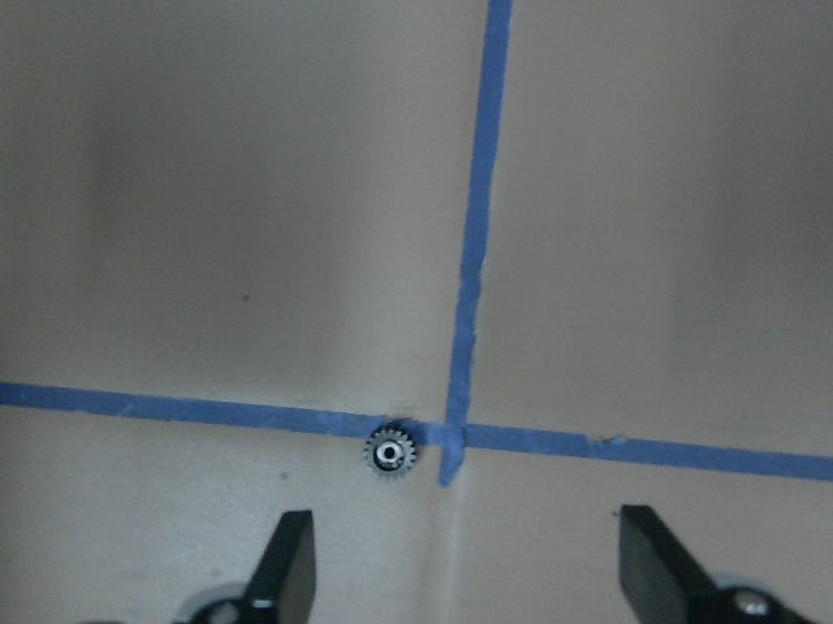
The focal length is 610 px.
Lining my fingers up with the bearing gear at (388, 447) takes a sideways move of 1.0 inches to the left.
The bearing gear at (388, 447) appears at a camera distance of 10.0 inches.
